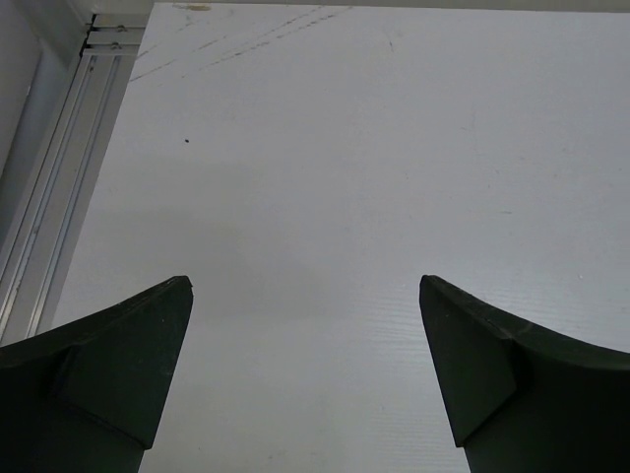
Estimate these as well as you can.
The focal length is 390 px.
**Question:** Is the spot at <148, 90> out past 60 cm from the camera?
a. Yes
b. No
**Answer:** b. No

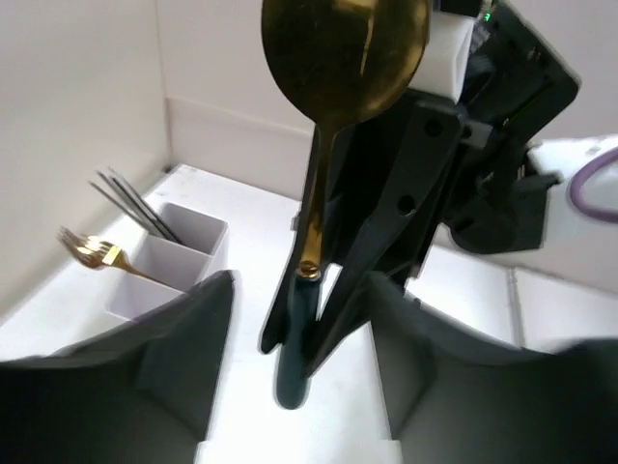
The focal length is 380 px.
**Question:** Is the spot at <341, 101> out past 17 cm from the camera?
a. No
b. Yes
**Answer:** a. No

